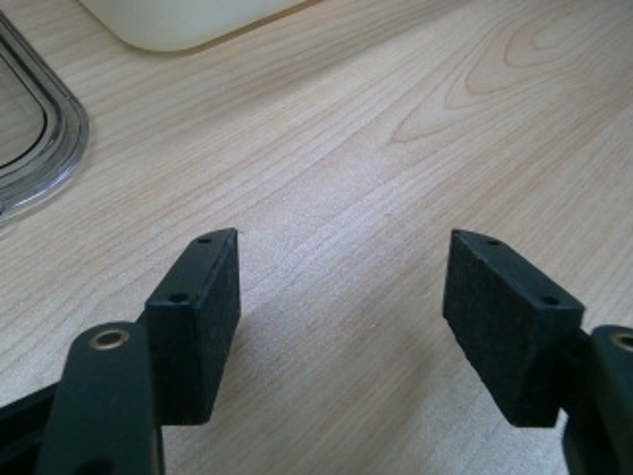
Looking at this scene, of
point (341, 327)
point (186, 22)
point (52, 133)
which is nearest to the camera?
point (341, 327)

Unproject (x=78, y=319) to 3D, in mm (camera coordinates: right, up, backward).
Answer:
(-61, -21, -108)

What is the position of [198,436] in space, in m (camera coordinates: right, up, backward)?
(-0.027, -0.045, -0.096)

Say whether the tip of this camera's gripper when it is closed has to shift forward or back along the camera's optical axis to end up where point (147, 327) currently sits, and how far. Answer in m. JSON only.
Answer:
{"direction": "back", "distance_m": 0.047}

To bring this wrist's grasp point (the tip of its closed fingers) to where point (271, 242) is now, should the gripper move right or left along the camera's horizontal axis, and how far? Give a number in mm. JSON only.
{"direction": "left", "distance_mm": 19}

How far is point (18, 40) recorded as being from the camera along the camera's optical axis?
163mm

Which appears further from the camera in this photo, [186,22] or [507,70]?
[507,70]

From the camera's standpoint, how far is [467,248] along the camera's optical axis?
3.51 inches

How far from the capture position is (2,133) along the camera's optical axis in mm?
138

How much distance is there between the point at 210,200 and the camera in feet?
0.435

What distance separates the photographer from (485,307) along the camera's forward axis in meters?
0.083

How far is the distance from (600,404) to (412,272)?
6.9 centimetres

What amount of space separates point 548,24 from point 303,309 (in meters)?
0.192

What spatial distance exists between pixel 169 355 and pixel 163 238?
0.063 metres

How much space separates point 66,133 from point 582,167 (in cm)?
17.9

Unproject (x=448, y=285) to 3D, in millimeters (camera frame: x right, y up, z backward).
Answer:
(31, -12, -104)

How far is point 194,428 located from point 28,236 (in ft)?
0.241

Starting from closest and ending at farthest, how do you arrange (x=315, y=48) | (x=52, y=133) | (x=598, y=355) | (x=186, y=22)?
(x=598, y=355)
(x=52, y=133)
(x=186, y=22)
(x=315, y=48)

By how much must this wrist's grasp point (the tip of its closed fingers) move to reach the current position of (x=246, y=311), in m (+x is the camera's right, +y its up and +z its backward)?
(-0.025, -0.012, 0.000)

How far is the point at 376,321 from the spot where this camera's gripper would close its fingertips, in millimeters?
18

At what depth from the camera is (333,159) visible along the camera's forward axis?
5.81 inches

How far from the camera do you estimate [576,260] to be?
0.439 feet

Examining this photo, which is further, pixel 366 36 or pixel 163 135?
pixel 366 36

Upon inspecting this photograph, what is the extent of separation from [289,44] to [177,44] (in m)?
0.047

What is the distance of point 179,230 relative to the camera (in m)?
0.126

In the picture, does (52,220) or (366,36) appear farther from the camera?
(366,36)

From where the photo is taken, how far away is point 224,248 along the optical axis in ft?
0.285
